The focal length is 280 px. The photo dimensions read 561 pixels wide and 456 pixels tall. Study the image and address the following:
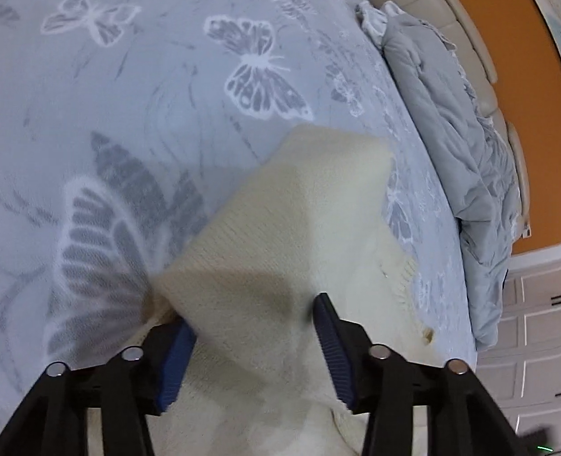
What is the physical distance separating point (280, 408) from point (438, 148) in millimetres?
743

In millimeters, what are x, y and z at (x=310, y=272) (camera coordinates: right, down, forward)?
(14, 21, 128)

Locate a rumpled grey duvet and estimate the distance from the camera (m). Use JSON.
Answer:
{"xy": [459, 151], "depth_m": 0.712}

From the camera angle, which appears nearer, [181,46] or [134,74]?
[134,74]

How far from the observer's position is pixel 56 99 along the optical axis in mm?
91

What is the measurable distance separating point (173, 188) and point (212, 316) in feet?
0.230

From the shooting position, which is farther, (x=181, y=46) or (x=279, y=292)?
(x=181, y=46)

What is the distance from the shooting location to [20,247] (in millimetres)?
75

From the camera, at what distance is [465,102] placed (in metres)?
0.862

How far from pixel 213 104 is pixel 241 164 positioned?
45mm

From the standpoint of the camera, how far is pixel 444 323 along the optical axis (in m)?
0.492

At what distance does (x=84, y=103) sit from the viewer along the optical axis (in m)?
0.103

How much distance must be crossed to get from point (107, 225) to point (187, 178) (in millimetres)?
51

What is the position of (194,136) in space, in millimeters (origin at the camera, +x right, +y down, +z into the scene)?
(-49, -53, 149)

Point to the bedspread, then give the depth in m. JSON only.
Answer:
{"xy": [78, 116], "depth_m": 0.100}

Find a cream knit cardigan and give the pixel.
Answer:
[302, 223]

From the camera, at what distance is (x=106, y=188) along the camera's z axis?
0.108m

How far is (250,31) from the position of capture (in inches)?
8.40

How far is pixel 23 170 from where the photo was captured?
7.8 centimetres

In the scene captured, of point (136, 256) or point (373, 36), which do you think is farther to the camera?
point (373, 36)
